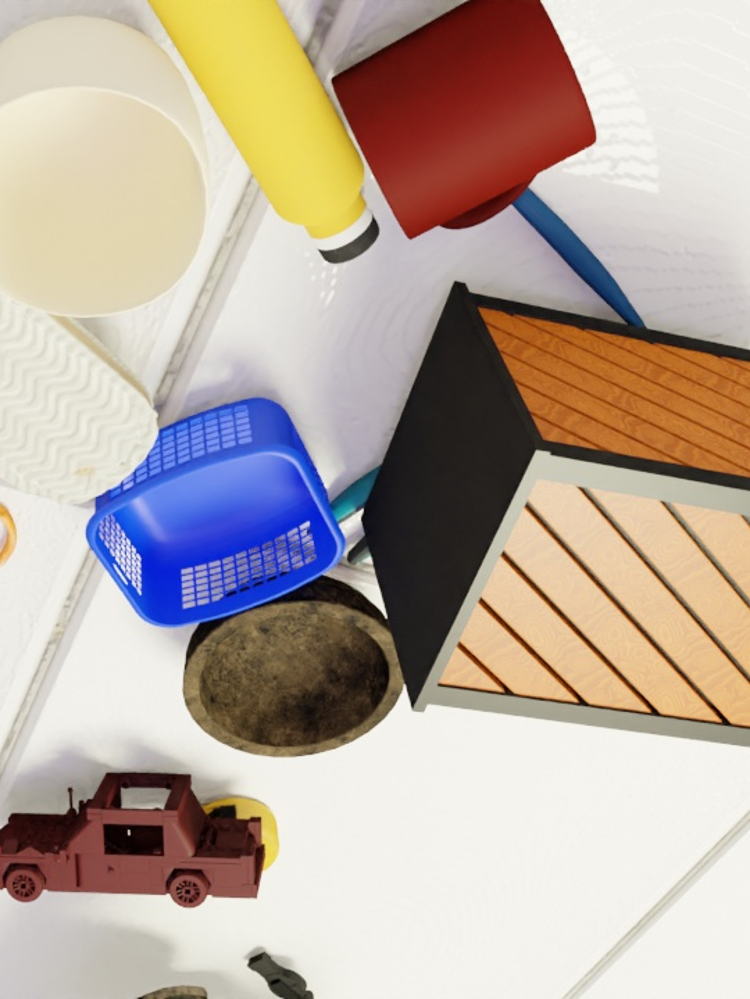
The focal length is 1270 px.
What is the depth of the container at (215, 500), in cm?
64.3
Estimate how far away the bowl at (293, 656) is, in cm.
71.0
